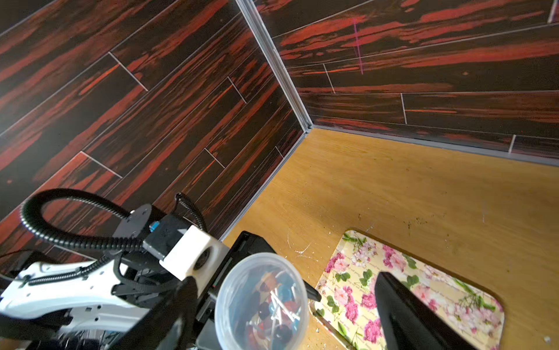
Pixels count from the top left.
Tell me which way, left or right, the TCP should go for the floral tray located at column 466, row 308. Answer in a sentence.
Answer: Relative to my fingers, the floral tray is on my right.
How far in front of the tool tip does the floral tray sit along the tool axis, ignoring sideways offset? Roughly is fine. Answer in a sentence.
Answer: The axial distance from the jaws to the floral tray is 15 cm.
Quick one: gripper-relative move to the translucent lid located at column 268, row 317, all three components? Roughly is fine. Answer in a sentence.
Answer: For the jaws to reach the translucent lid, they need to travel 1 cm left, 3 cm down and 1 cm forward.
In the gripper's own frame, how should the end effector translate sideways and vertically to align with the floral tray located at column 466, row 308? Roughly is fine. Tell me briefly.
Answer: Shift 32 cm right and 26 cm down.
